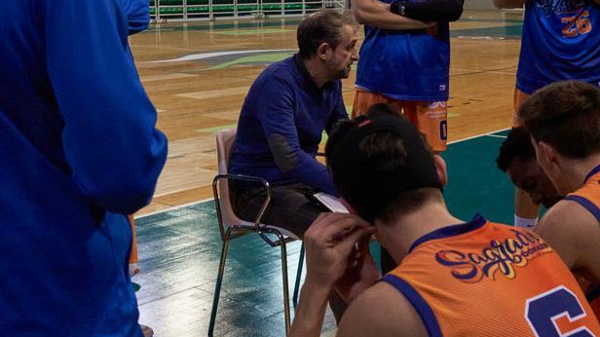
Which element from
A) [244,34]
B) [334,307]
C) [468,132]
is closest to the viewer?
[334,307]

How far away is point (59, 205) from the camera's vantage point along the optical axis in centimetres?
124

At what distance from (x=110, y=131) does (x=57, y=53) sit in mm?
121

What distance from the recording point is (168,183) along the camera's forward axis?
620cm

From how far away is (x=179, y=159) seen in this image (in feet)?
22.5

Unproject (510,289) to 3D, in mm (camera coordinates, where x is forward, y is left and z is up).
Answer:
(1405, -341, -196)

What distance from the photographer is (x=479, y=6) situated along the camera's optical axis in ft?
93.7

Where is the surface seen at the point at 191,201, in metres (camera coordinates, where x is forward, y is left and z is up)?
(5.75, 0.70, -0.21)

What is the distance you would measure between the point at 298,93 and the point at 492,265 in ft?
7.05

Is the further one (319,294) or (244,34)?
(244,34)

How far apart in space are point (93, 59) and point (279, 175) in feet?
8.05

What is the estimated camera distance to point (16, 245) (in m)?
1.23

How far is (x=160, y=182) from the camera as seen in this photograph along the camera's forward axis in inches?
244

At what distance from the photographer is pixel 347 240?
1.61 metres

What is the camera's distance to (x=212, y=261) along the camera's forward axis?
179 inches

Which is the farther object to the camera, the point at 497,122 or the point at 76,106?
the point at 497,122

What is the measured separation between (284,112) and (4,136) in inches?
87.8

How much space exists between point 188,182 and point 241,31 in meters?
12.6

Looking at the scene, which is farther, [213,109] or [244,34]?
[244,34]

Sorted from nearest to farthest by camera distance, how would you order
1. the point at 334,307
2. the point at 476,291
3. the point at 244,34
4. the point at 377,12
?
1. the point at 476,291
2. the point at 334,307
3. the point at 377,12
4. the point at 244,34

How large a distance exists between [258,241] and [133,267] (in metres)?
0.87

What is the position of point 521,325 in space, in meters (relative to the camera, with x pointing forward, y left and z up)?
(1.38, -0.35, -0.25)

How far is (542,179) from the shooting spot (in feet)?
8.75
